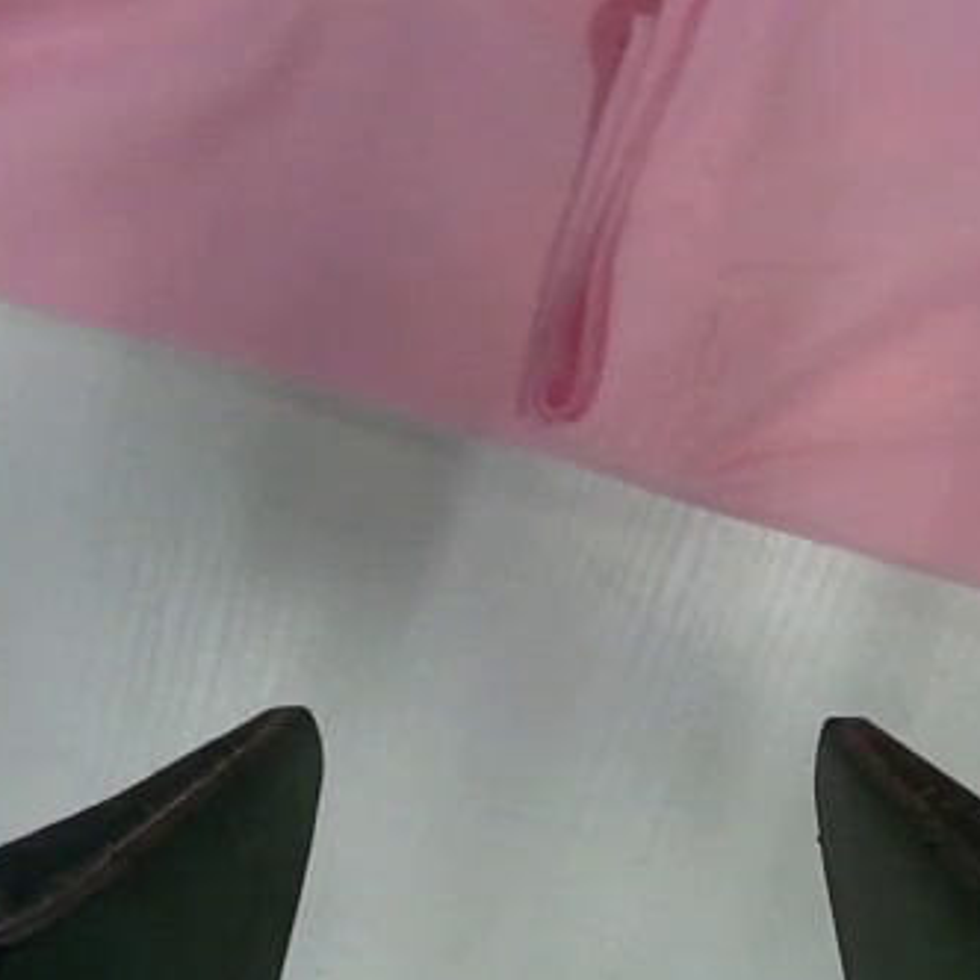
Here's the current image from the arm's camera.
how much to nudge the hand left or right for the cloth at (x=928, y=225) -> Around 0.068 m to the right.
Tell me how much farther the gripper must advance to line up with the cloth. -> Around 0.121 m forward.
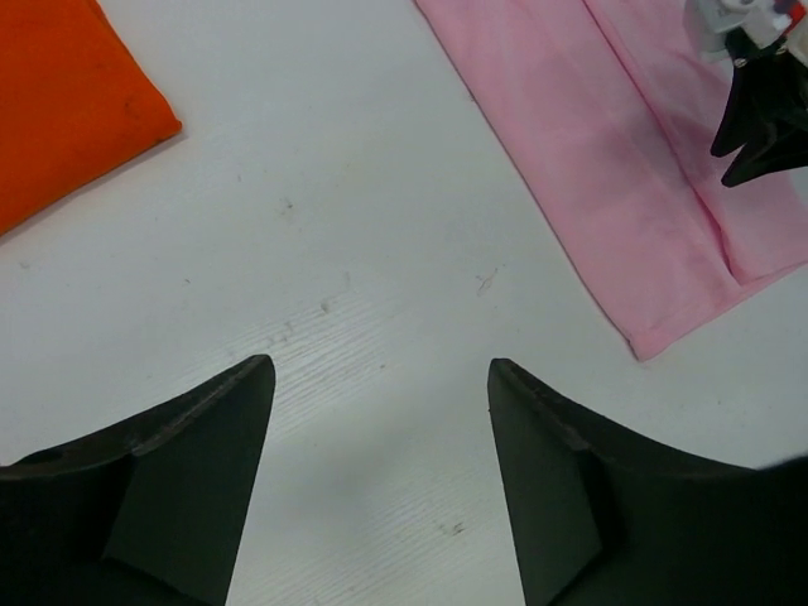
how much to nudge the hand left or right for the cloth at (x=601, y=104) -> Around 0.189 m to the right.
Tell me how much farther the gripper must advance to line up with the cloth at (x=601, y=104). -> Around 0.349 m forward.
